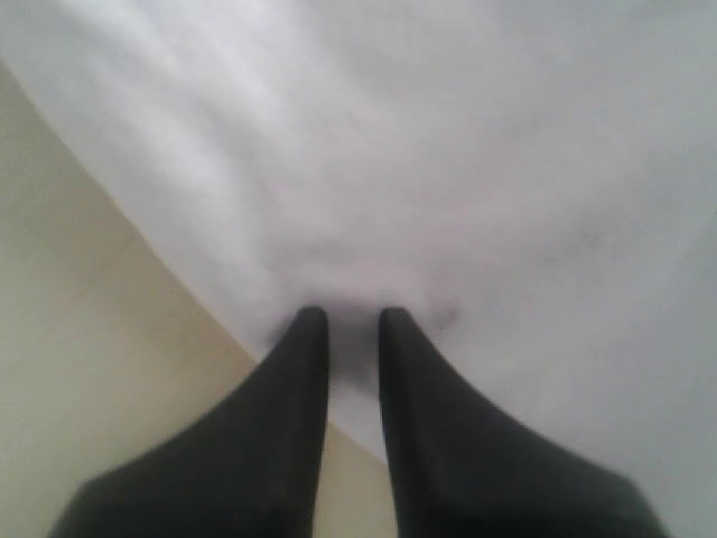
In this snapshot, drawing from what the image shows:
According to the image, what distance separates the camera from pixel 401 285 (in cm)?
13.3

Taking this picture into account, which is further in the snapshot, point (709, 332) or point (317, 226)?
point (709, 332)

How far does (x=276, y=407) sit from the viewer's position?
3.22 inches

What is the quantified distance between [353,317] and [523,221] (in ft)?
0.155

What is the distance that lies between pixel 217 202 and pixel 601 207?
91 mm

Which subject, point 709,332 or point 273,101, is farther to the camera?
point 709,332

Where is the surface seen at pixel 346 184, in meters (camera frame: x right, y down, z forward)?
(-0.002, -0.013, 0.122)

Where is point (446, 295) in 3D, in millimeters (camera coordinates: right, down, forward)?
(22, 13, 137)

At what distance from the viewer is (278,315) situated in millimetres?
129

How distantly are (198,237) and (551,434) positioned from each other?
0.112 meters

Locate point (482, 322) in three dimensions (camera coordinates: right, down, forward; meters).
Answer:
(0.032, 0.020, 0.141)

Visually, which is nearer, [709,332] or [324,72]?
[324,72]

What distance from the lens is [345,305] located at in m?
0.132

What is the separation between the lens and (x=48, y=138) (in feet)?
0.347

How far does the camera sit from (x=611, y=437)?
0.163m

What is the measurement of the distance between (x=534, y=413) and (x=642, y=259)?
0.050m

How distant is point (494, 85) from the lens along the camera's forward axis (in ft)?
0.396

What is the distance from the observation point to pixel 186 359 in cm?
12.7

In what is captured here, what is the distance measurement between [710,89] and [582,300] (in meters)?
0.059

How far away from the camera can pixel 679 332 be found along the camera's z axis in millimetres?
155

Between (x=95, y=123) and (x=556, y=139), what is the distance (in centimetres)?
9.8
